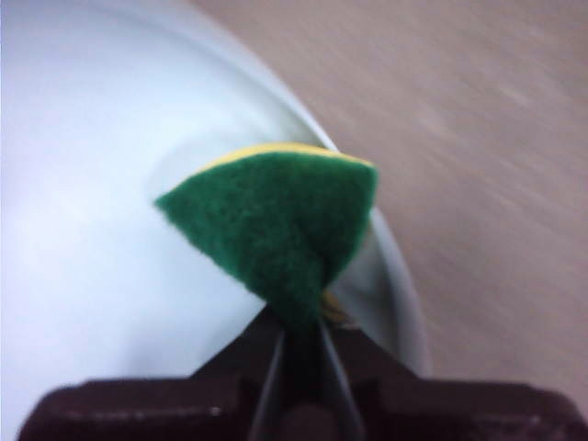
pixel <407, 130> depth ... 34.0 cm
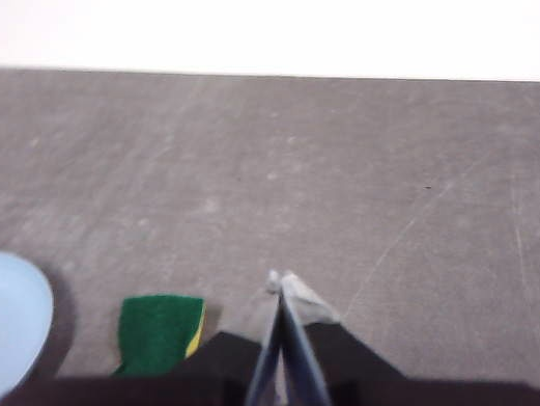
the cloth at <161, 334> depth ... 36.0 cm
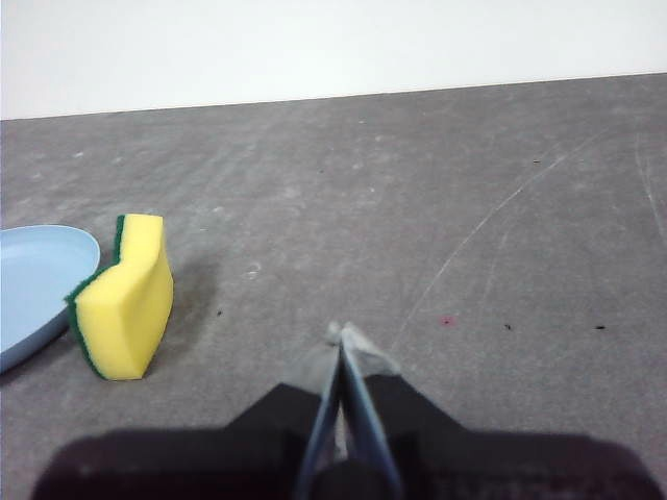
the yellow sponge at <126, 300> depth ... 26.5 cm
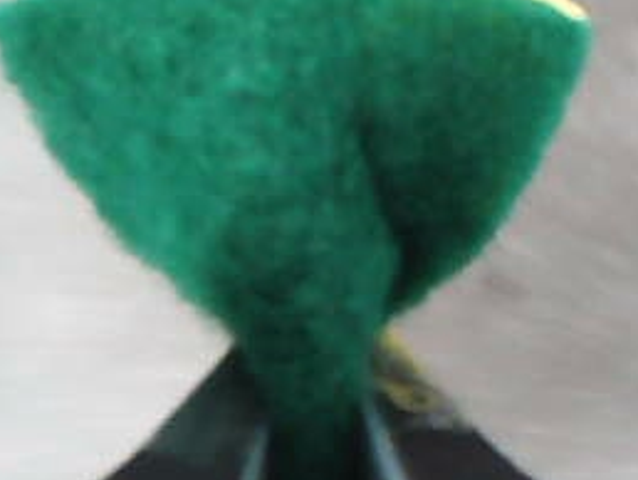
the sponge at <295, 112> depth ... 10.4 cm
